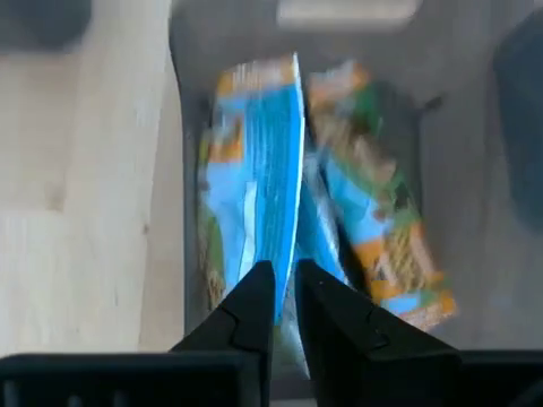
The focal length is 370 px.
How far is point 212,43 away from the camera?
209mm

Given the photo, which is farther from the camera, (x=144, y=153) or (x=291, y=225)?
(x=144, y=153)

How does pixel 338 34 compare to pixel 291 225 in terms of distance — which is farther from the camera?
pixel 338 34

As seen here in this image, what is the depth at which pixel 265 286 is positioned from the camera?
0.283 ft

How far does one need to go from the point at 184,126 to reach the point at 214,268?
8.7 cm

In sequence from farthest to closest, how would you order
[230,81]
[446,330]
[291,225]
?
[446,330]
[230,81]
[291,225]

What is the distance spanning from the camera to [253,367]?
0.149 feet

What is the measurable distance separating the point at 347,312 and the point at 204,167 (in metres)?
0.115

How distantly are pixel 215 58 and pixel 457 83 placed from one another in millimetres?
143

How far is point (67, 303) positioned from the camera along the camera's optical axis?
19.1 cm

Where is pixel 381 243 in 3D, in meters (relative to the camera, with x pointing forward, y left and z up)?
(0.178, -0.052, -0.019)

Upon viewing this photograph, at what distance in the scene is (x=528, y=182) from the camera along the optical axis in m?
0.223

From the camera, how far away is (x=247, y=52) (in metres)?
0.211

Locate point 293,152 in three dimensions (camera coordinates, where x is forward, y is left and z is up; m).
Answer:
(0.162, -0.009, 0.022)

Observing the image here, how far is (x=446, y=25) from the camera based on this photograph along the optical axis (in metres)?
0.226

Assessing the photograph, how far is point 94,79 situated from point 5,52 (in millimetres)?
52

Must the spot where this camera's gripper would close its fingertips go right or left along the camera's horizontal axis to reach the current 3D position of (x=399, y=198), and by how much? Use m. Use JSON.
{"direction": "right", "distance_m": 0.060}

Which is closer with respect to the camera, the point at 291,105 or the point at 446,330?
the point at 291,105

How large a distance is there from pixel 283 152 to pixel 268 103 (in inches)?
1.00

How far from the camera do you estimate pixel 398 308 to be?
180 mm

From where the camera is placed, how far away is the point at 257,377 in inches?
1.97

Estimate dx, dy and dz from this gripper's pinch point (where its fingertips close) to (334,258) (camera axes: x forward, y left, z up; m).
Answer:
(0.061, -0.026, -0.005)

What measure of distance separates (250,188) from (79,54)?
13.2 cm

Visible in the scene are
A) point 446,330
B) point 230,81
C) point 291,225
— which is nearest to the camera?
point 291,225

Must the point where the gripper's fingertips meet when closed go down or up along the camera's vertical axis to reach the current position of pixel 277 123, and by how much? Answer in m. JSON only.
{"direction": "up", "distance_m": 0.056}

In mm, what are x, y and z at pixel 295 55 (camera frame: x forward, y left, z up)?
(212, -14, 85)

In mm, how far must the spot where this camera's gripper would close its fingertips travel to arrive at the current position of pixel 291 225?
49
